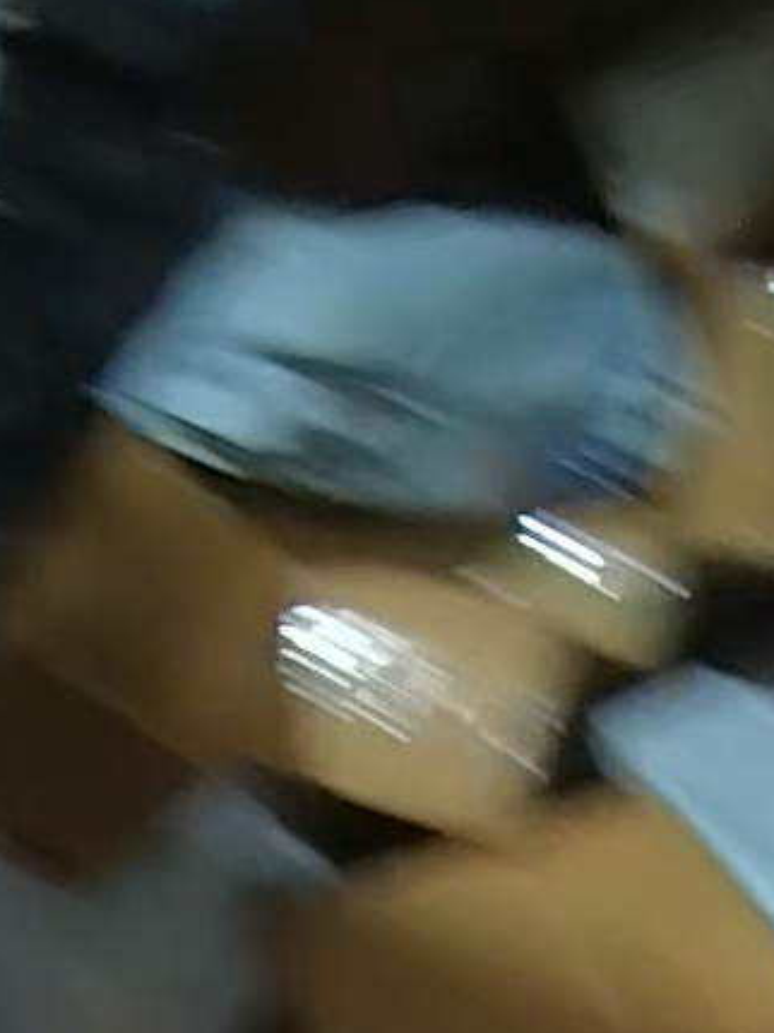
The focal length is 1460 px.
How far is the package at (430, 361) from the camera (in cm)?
70.7
